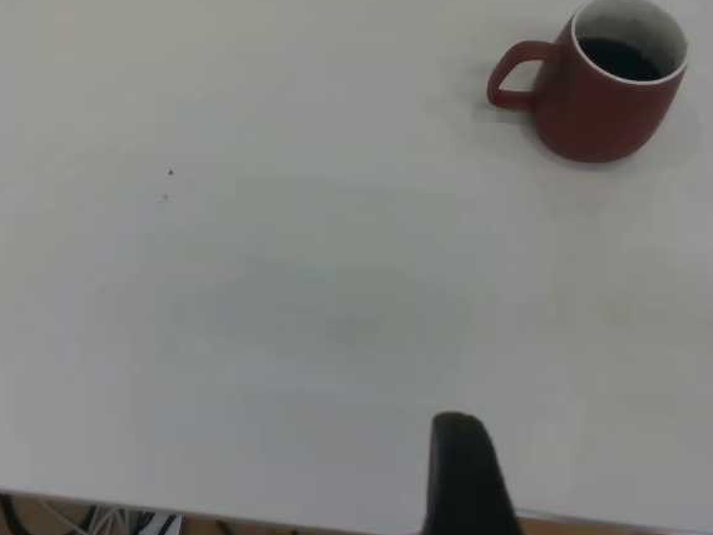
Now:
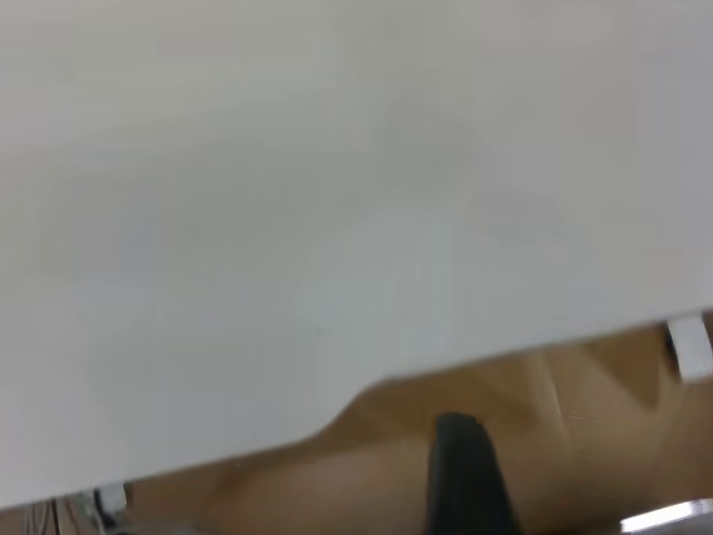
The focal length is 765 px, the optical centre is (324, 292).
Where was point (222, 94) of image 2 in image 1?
[413, 214]
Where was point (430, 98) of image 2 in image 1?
[600, 270]
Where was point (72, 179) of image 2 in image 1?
[265, 246]
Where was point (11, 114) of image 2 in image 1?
[236, 182]
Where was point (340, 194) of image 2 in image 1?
[493, 327]
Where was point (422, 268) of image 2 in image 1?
[554, 418]
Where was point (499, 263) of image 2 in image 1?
[630, 438]
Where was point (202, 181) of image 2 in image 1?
[373, 279]
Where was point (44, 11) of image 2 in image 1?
[289, 112]
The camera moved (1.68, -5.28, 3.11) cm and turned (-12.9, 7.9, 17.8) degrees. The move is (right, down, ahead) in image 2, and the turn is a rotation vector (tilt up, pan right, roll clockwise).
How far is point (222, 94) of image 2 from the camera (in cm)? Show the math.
In image 1: (413, 214)
Lens distortion: small
Without the rotation = (413, 214) rotated by (12.9, -7.9, -17.8) degrees = (253, 28)
Disparity in y = 28 − 94 = -66 px
Pixels from centre = 28 − 292 = -264 px
Depth = (focal length × move down − pixels from centre × move ahead) / disparity = (765 × (-5.28) − (-264) × 3.11) / (-66) = (-4039.2 − (-821.04)) / (-66) = -3218.16 / (-66) = 48.8 cm
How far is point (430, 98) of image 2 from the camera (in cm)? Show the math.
In image 1: (600, 270)
Lens distortion: small
Without the rotation = (600, 270) rotated by (12.9, -7.9, -17.8) degrees = (450, 31)
Disparity in y = 31 − 98 = -67 px
Pixels from centre = 31 − 292 = -261 px
Depth = (focal length × move down − pixels from centre × move ahead) / disparity = (765 × (-5.28) − (-261) × 3.11) / (-67) = (-4039.2 − (-811.71)) / (-67) = -3227.49 / (-67) = 48.2 cm
